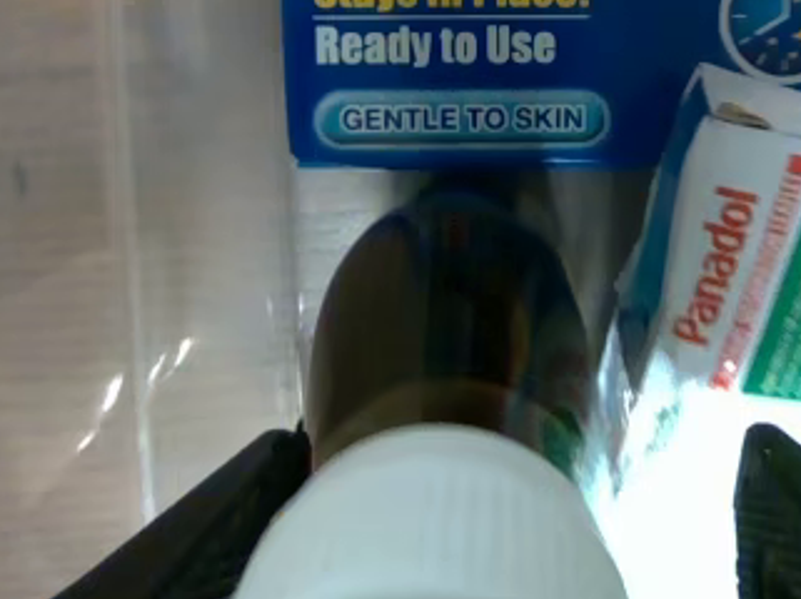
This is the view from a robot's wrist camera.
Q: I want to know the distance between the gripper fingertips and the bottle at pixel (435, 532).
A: 3.5 cm away.
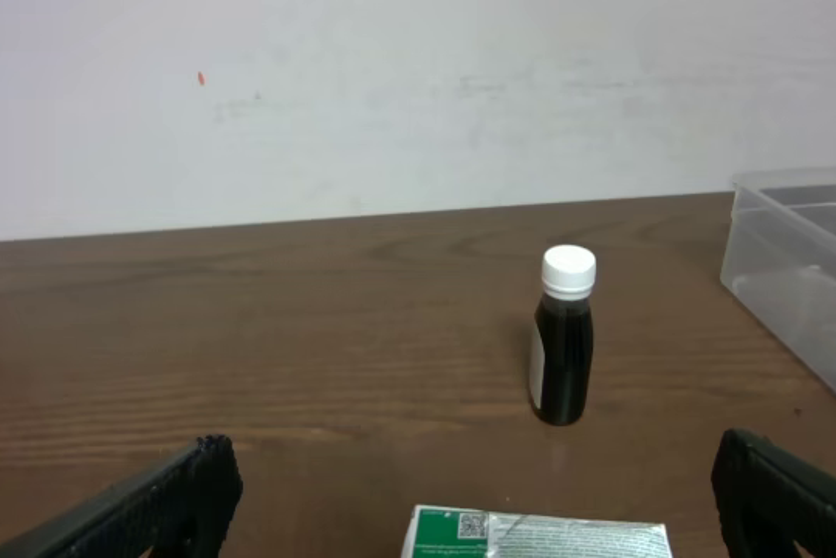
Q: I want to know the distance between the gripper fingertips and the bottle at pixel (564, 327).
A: 20.3 cm away.
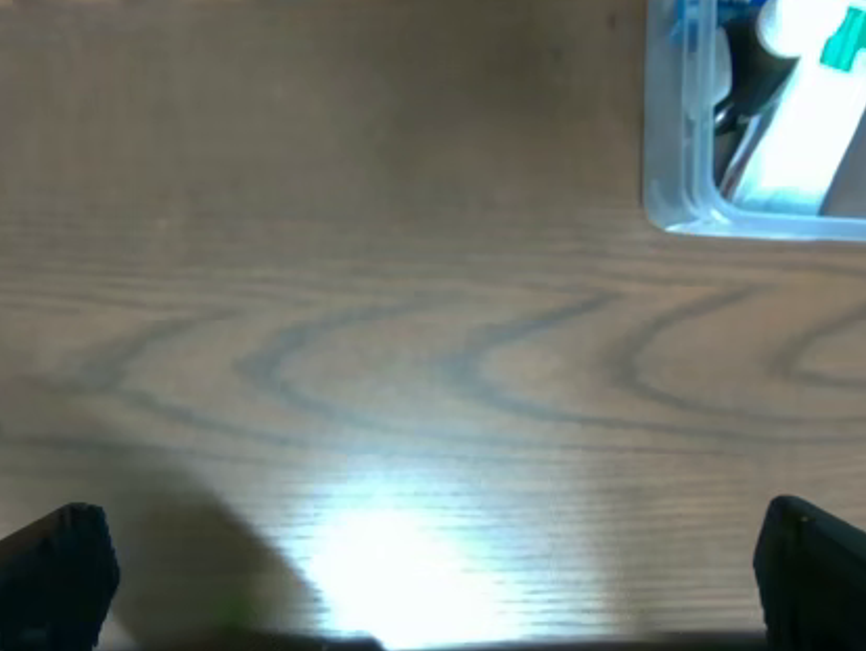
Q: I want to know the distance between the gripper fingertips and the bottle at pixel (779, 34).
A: 30.0 cm away.
